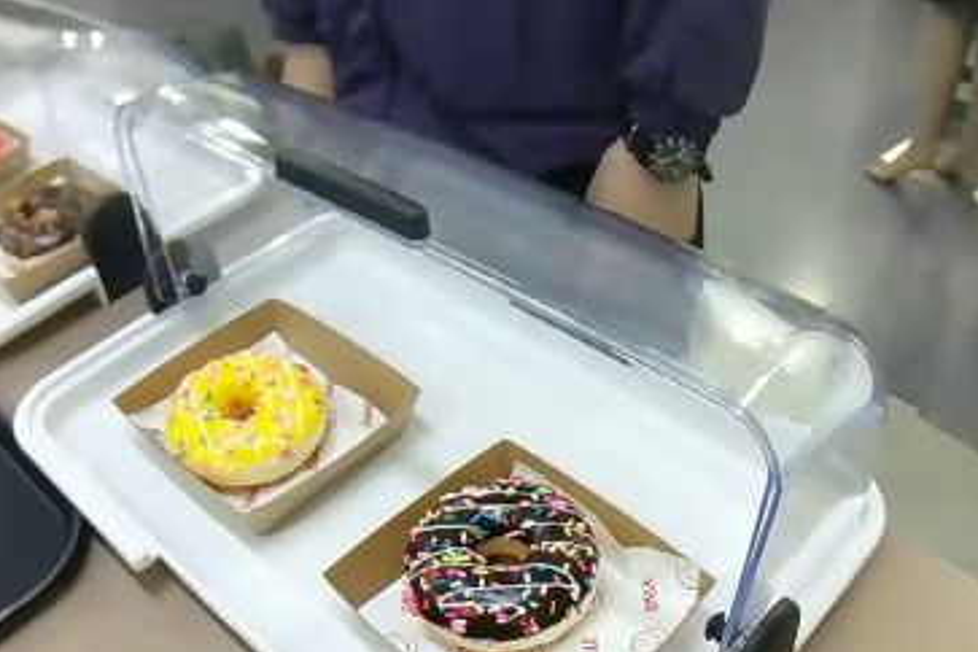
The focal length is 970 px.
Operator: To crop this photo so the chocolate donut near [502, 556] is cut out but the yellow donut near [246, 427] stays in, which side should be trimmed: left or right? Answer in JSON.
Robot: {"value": "right"}
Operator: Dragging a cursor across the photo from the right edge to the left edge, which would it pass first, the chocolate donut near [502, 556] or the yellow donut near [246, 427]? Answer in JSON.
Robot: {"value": "the chocolate donut"}
